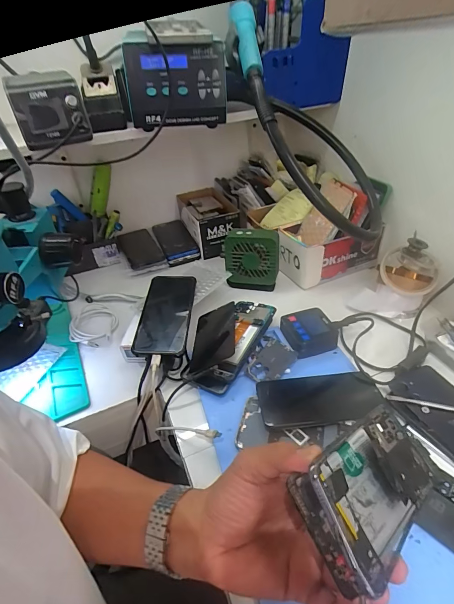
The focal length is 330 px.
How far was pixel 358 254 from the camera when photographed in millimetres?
638

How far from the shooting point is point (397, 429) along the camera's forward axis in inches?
12.03

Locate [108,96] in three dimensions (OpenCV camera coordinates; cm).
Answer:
(-20.5, -35.6, 57.7)

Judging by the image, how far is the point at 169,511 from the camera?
0.282m

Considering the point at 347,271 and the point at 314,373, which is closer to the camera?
the point at 314,373

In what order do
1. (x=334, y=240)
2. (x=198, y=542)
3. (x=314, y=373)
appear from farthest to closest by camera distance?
(x=334, y=240), (x=314, y=373), (x=198, y=542)

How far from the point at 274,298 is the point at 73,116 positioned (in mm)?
431

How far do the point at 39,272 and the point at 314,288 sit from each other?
46.5 centimetres

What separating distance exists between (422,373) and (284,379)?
0.182 meters

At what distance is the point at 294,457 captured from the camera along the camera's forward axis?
0.222 metres

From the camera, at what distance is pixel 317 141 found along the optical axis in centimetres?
70.3

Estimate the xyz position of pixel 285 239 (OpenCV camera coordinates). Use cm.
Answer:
(11.1, -11.8, 62.9)

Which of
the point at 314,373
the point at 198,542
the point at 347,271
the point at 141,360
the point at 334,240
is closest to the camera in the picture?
the point at 198,542

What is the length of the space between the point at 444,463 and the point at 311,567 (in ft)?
0.717

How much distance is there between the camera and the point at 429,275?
52.7cm

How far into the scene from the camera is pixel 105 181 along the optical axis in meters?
0.691

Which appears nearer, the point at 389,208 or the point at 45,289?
the point at 45,289

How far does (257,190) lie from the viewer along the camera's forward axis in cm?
71.3

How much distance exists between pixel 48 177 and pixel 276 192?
0.482 m

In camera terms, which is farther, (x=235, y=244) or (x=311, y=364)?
(x=235, y=244)

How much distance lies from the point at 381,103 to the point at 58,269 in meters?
0.640

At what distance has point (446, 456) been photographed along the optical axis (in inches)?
14.56

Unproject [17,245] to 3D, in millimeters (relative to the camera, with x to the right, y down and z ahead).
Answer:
(-292, -78, 465)
